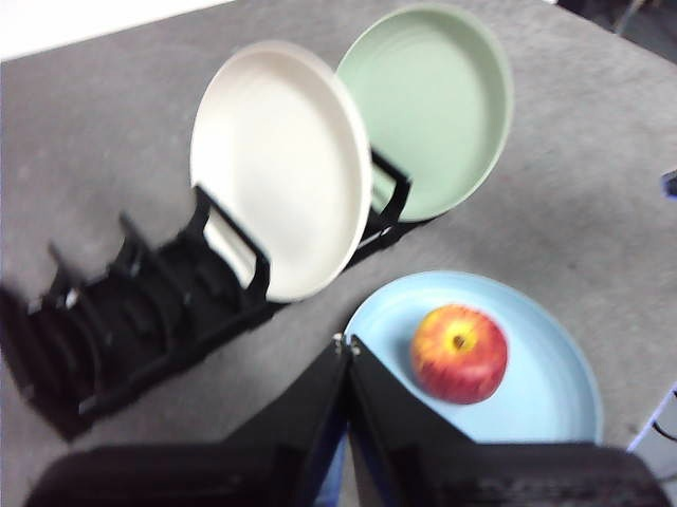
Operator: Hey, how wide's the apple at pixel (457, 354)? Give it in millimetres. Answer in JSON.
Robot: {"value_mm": 69}
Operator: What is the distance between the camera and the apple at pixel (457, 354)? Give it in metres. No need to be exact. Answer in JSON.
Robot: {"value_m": 0.34}
